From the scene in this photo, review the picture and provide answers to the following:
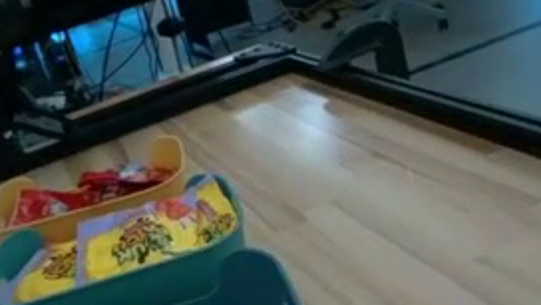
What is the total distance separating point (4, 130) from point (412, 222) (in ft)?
1.513

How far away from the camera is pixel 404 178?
0.484m

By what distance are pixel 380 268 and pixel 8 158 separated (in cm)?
46.7

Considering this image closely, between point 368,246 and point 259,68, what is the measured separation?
412 millimetres

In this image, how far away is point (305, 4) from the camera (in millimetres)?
4733

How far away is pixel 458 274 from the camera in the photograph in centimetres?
36.7

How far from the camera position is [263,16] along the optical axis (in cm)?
482.4

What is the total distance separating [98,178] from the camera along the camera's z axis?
45.4 cm

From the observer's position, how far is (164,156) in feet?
1.590

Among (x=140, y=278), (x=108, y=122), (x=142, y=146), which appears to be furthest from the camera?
(x=108, y=122)

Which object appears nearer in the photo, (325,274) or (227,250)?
(227,250)

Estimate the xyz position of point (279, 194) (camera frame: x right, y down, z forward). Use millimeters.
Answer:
(5, 33, 504)

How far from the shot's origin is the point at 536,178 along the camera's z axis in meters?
0.444

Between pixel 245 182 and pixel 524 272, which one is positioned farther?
pixel 245 182

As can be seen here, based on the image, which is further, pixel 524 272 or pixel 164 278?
pixel 524 272

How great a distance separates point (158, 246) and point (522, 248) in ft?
0.664

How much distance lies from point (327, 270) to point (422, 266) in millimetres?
55

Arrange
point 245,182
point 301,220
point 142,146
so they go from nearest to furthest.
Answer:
point 301,220
point 245,182
point 142,146

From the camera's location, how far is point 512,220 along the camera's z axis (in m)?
0.405

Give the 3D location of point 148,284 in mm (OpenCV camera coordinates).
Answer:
(-63, 67, 323)

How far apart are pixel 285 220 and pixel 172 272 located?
15.3 centimetres

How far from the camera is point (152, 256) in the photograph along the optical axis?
34.6 cm

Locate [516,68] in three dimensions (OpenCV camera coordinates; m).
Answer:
(1.039, -0.347, 3.001)
